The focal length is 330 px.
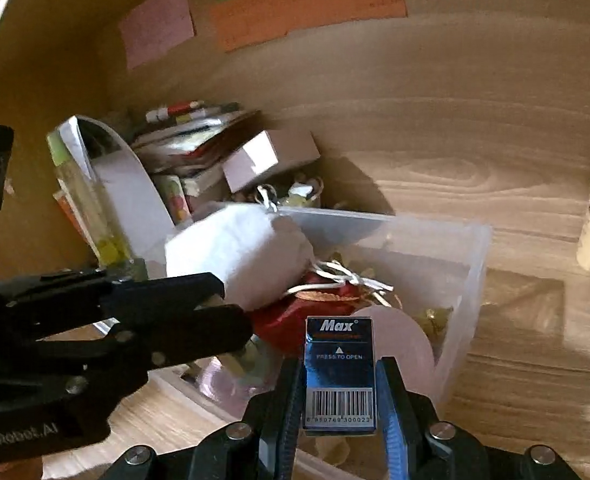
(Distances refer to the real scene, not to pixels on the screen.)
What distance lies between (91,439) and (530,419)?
21.5cm

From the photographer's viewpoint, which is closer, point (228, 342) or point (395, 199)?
point (228, 342)

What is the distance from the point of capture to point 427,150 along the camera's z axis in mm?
291

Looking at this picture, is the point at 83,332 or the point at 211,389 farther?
the point at 83,332

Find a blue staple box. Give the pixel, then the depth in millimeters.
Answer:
[339, 376], 112 millimeters

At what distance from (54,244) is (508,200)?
581 millimetres

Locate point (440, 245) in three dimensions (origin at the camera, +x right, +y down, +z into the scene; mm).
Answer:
(92, 2, 200)

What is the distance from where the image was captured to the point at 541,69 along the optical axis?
0.628 feet

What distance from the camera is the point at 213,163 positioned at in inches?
13.22

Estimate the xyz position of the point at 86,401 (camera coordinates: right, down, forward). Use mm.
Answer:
(-58, 40, 69)

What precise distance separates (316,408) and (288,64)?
316 millimetres

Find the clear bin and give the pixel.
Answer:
[466,262]

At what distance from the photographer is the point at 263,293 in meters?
0.194

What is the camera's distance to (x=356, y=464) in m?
0.153

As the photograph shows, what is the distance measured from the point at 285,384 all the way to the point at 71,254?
19.17 inches

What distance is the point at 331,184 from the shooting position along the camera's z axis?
14.46 inches

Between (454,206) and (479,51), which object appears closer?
(479,51)

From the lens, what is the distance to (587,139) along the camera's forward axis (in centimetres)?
19.6

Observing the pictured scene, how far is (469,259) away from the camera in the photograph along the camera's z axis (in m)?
0.193
